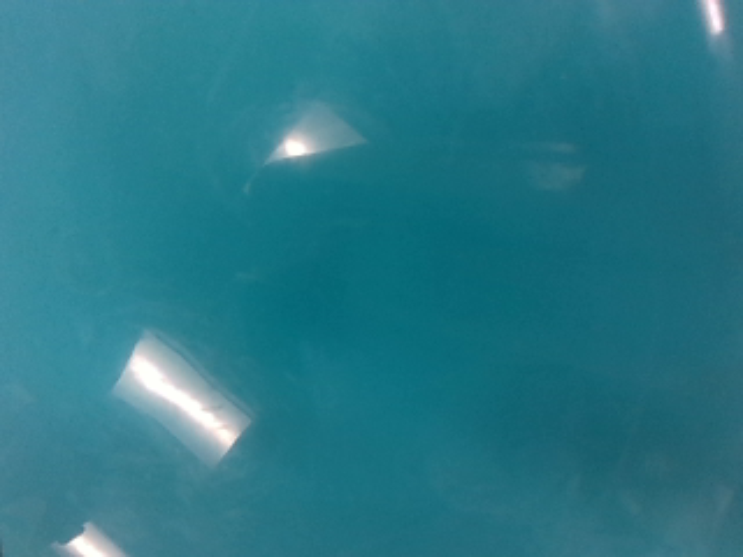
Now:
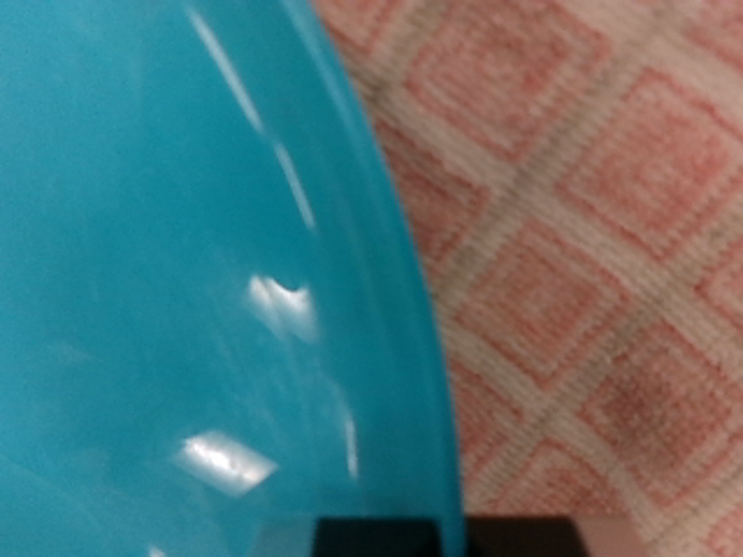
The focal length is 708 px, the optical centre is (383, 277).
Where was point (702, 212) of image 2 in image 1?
out of view
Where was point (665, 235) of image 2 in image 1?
out of view
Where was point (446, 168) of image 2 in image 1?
out of view
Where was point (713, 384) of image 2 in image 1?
out of view
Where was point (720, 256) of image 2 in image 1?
out of view
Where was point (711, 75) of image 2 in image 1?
out of view
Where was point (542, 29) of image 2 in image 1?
out of view
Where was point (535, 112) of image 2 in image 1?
out of view
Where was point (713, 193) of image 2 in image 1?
out of view
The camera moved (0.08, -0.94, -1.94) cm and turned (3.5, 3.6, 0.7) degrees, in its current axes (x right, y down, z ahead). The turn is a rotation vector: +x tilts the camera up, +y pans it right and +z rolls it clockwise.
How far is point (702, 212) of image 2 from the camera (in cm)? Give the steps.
Same point in image 1: out of view, so can't triangulate
Estimated depth: about 8.3 cm
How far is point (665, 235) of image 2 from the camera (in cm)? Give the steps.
Same point in image 1: out of view, so can't triangulate
Estimated depth: about 8.5 cm
